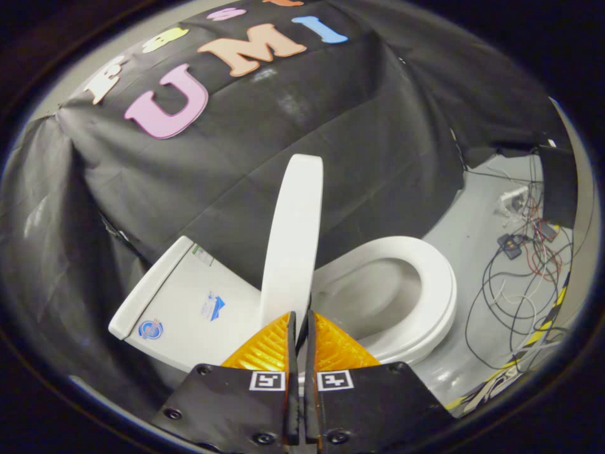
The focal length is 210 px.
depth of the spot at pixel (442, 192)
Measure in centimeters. roughly 86.8 centimeters
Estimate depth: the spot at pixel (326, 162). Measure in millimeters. roughly 699 millimeters
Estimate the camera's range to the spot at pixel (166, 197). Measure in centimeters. roughly 60.3 centimeters
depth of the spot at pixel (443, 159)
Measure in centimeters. roughly 81.9 centimeters
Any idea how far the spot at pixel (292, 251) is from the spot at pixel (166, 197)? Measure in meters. roughly 0.674 meters
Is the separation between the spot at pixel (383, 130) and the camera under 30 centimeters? no
